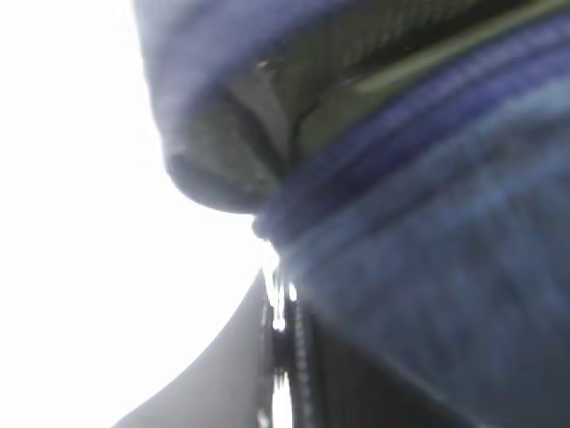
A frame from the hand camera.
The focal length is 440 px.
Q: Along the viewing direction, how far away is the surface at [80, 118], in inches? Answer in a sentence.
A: In camera coordinates, the surface at [80, 118] has a depth of 9.8 in.
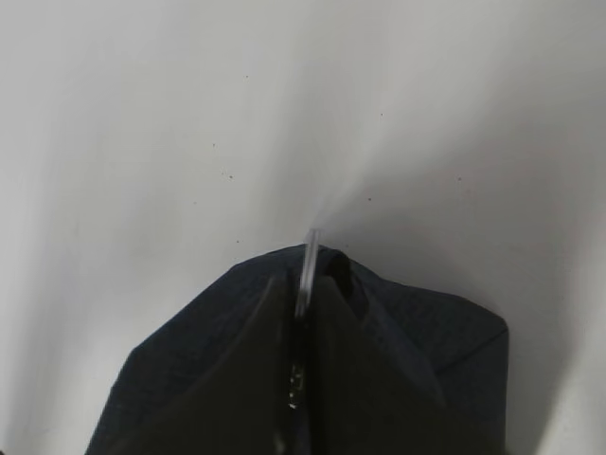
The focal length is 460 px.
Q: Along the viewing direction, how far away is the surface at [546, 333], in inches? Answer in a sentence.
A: In camera coordinates, the surface at [546, 333] has a depth of 9.3 in.
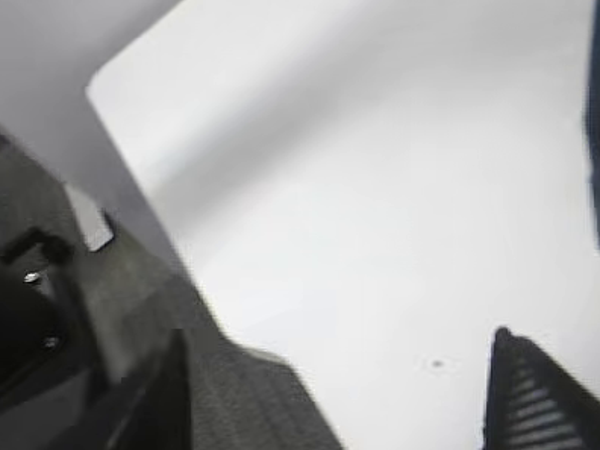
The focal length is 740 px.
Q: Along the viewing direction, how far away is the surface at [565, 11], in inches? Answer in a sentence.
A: In camera coordinates, the surface at [565, 11] has a depth of 19.0 in.
